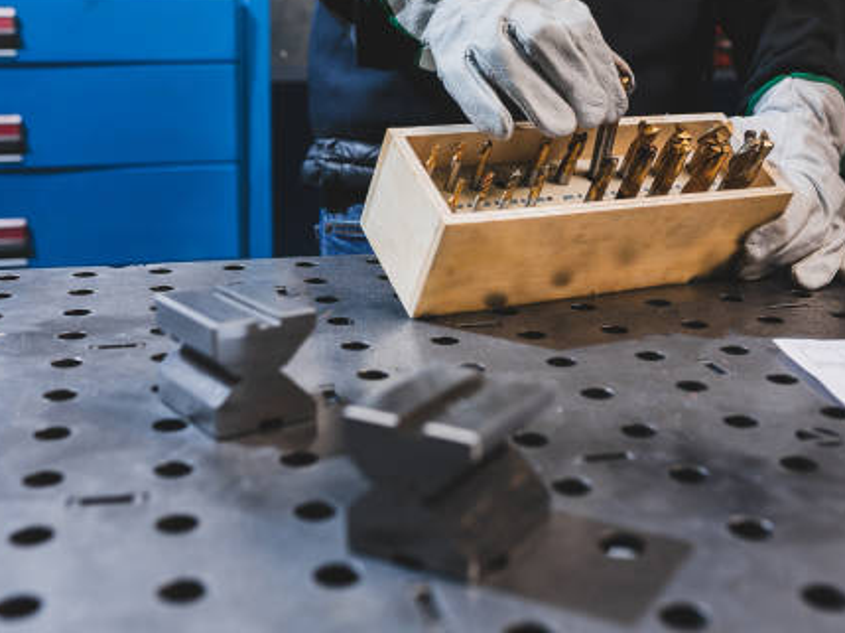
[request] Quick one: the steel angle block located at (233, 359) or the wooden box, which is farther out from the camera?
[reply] the wooden box
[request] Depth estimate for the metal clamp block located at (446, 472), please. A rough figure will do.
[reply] 550mm
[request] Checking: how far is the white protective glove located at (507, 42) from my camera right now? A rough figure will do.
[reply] 830mm
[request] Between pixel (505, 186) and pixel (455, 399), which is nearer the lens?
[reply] pixel (455, 399)
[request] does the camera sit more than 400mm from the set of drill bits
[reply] yes
